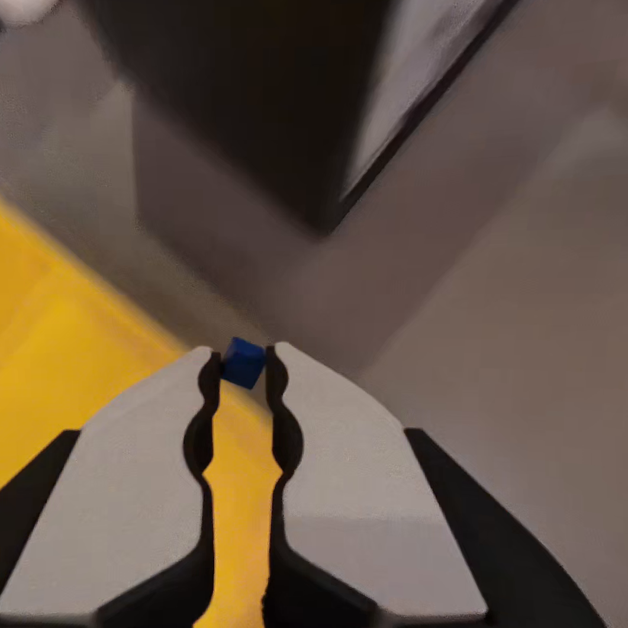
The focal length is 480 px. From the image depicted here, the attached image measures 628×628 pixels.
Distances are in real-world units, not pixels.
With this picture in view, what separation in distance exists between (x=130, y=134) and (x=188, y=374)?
0.27 metres

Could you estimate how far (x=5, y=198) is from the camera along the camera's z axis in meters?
0.31

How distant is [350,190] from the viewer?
27.1 centimetres

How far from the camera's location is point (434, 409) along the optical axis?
1.015 ft

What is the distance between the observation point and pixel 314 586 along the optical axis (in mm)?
63

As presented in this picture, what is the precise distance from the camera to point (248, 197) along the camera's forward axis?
1.045ft

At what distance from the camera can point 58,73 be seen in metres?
0.32

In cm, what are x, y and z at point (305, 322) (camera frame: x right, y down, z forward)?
(-0.8, 0.8, 31.2)

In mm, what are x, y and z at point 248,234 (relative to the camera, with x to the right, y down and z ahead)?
(-46, -49, 316)

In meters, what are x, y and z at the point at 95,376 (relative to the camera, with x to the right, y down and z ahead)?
(-0.148, 0.042, 0.299)

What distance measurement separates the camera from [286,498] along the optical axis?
76 millimetres

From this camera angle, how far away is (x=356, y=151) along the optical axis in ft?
0.68

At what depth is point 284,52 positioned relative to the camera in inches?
6.28
